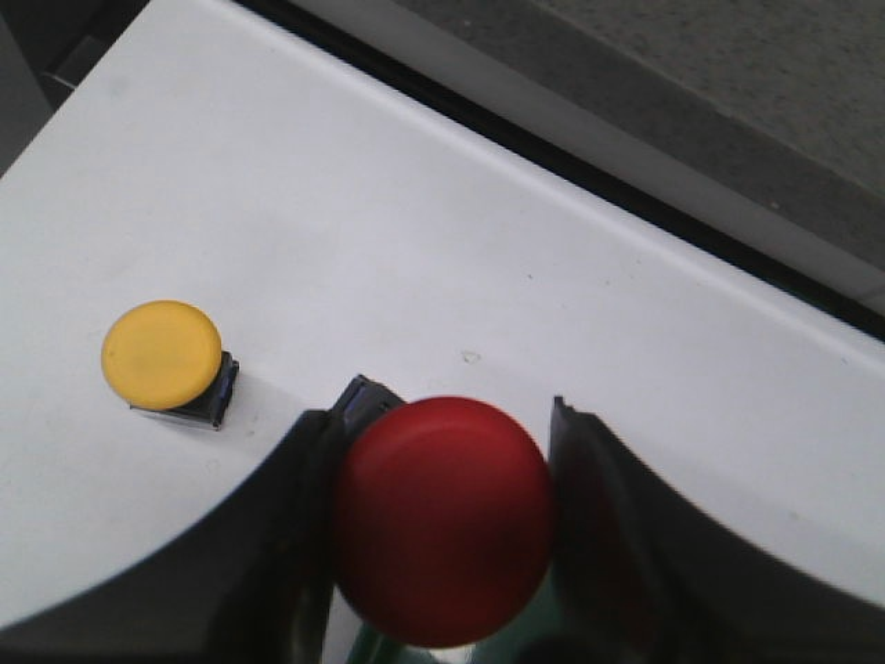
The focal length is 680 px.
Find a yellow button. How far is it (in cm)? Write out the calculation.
Pixel: (161, 352)
Edge pixels: (120, 395), (202, 313)
Span in pixels = √((202 - 120)² + (395 - 313)²) = 116 px
True span ≈ 3.8 cm
Distance = focal length · true span / span in pixels = 680 · 3.8 / 116 = 22.3 cm
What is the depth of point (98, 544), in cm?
27.0
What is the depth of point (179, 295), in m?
0.306
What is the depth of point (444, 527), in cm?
10.5
